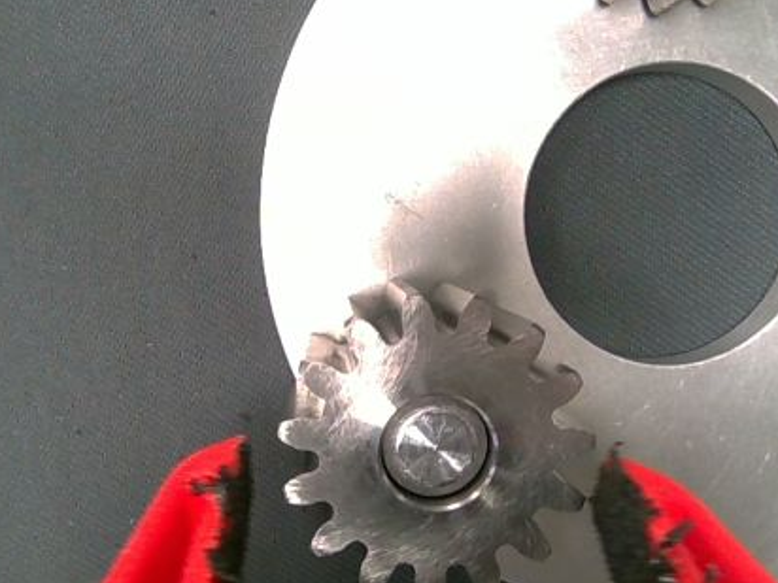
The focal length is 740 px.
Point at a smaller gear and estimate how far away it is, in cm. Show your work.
Pixel: (427, 408)
Endpoints: (297, 399), (584, 498)
Span in the image = √((584 − 297)² + (498 − 399)²) = 304 px
True span ≈ 3.9 cm
Distance = focal length × true span ÷ span in the image = 740 × 3.9 ÷ 304 = 9.5 cm
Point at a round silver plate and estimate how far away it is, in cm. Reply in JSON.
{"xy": [444, 51], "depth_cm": 12.0}
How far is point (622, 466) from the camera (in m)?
0.094
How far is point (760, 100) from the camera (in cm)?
12.7
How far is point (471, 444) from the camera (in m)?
0.092
